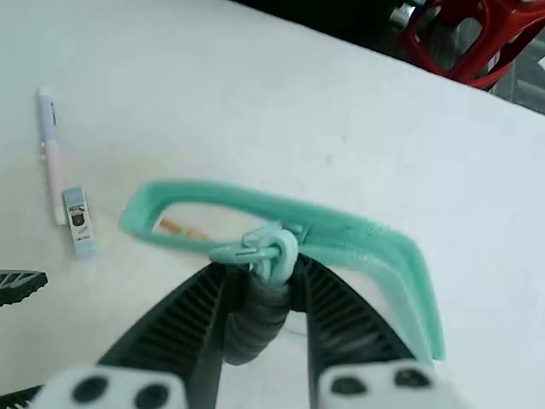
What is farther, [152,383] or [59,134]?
[59,134]

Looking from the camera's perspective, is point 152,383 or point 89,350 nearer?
point 152,383

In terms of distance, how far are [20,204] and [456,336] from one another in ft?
1.34

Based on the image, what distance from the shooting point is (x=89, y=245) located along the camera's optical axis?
1.077ft

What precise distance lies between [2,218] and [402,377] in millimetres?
363

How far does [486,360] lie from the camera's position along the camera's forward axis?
0.36 meters

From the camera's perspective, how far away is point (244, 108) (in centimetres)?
39.2

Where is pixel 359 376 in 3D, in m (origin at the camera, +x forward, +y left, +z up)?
(0.077, -0.016, -0.034)

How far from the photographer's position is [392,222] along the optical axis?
38.2 cm

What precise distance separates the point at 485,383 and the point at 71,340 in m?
0.37

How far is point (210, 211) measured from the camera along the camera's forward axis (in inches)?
14.03

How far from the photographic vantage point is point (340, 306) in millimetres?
104

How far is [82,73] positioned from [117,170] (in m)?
0.11

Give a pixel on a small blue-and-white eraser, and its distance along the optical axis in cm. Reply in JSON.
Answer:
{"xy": [79, 221], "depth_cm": 33.1}

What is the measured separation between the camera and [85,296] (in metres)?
0.32

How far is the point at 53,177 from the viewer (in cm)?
33.9

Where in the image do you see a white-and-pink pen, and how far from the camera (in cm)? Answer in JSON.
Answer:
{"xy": [52, 154], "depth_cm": 34.5}

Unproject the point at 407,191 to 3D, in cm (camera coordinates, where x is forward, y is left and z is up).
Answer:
(39.4, -12.9, 1.4)
